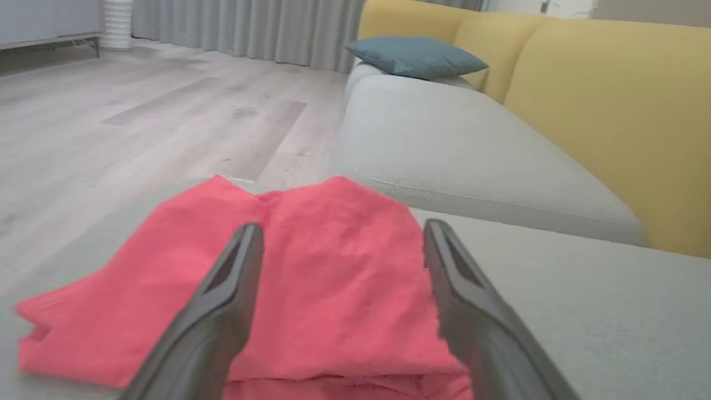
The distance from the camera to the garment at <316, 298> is 234 mm.
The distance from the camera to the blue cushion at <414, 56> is 1695 mm.
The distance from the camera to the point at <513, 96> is 1568 mm.
